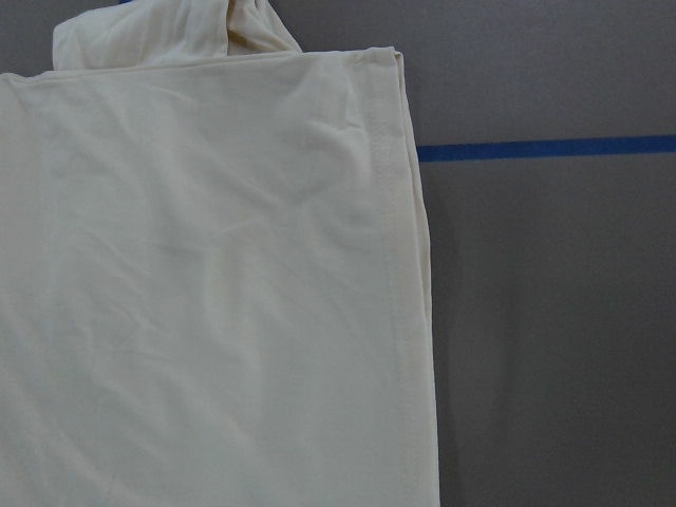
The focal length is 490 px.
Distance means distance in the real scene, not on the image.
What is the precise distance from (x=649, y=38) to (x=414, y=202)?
167 mm

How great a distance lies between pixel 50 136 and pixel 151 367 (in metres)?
0.173

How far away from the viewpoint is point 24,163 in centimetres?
33.7

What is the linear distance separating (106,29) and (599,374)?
37.8 centimetres

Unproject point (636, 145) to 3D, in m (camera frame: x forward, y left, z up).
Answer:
(0.282, -0.172, 0.062)

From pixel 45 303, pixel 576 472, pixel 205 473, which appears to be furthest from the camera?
pixel 45 303

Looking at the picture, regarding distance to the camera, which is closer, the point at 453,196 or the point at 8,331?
the point at 453,196

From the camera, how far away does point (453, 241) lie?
29.5 cm

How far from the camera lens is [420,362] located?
0.284 m

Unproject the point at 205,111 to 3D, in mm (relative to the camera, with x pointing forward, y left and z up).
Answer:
(309, 85, 89)

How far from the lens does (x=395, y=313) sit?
28.9 cm

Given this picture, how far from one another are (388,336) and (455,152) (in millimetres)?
118

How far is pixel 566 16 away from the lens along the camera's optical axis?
0.291 meters

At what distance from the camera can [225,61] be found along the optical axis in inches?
12.46

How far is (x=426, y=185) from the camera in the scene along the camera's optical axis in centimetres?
29.9

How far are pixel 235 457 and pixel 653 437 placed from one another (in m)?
0.245

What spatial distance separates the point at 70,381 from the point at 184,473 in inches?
3.87

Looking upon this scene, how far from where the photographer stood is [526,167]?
0.952ft

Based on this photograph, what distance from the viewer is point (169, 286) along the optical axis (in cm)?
31.6

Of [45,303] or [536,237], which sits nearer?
[536,237]

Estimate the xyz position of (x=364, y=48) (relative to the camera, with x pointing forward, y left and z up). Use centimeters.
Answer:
(30.8, -1.6, 12.9)

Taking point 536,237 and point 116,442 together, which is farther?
point 116,442

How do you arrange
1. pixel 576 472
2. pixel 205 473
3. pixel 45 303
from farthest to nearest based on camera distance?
pixel 45 303 → pixel 205 473 → pixel 576 472
